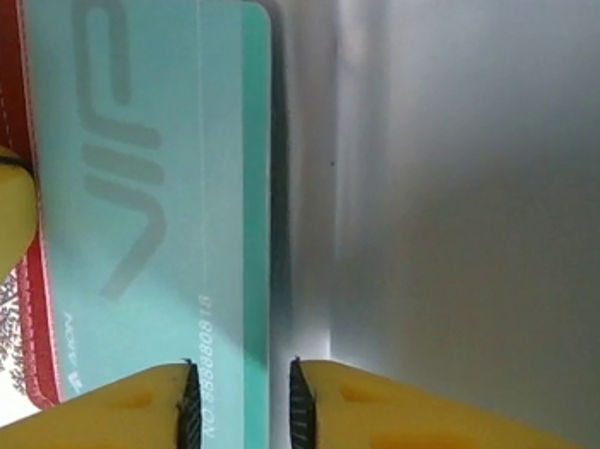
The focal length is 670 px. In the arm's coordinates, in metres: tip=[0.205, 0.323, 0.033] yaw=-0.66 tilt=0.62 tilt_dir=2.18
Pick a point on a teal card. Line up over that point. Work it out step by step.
Teal card: pixel (156, 242)
Where the gripper would land: (289, 351)
Gap right in the picture ≈ -0.025 m
Gap up in the picture ≈ 0.012 m
Picture right, in the arm's axes = (cos(yaw), sin(yaw)) = (cos(-0.66), sin(-0.66)) = (0.790, -0.613)
Picture up, in the arm's axes = (-sin(yaw), cos(yaw)) = (0.613, 0.790)
Move = gap right × picture right + gap up × picture up = -0.025 × (0.790, -0.613) + 0.012 × (0.613, 0.790) = (-0.012, 0.025) m
New position = tip + move = (0.205, 0.323) + (-0.012, 0.025) = (0.193, 0.348) m
Length of the move = √((-0.012)² + 0.025²) = 0.028 m
Lined up to begin with (within 0.02 m)? 0.028 ≥ 0.02, so no
